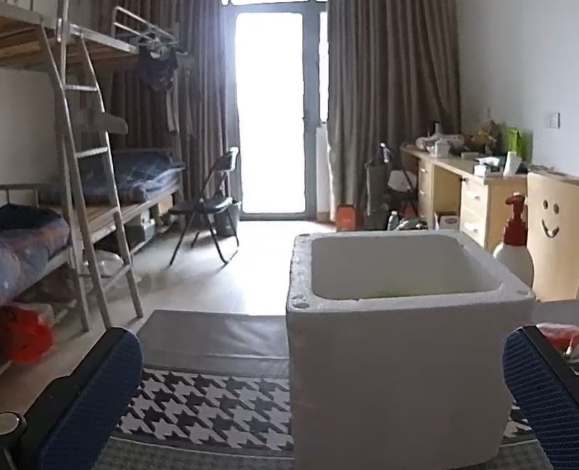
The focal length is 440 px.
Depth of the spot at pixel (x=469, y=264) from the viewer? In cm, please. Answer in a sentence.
In camera coordinates, the spot at pixel (x=469, y=264) has a depth of 36 cm.
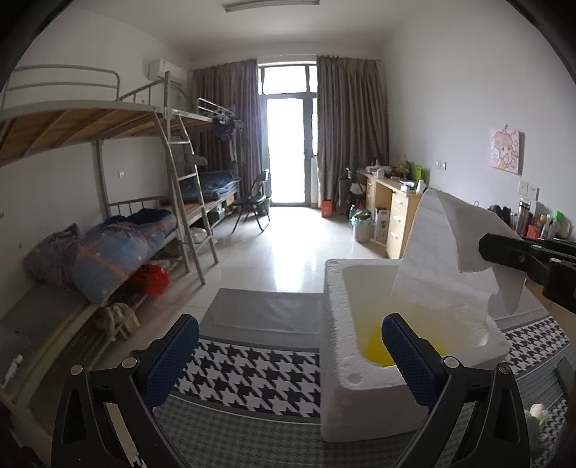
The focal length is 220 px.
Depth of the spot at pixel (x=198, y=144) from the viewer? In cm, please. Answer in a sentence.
In camera coordinates, the spot at pixel (x=198, y=144) has a depth of 332 cm.
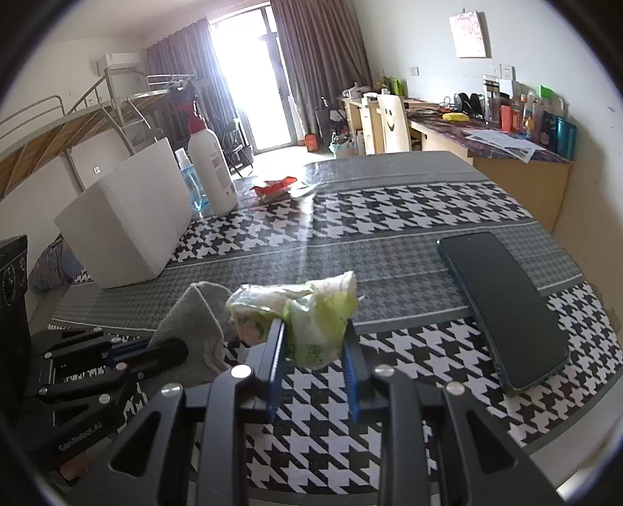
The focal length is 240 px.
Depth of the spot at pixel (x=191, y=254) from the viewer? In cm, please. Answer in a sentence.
In camera coordinates, the spot at pixel (x=191, y=254) has a depth of 31 cm.
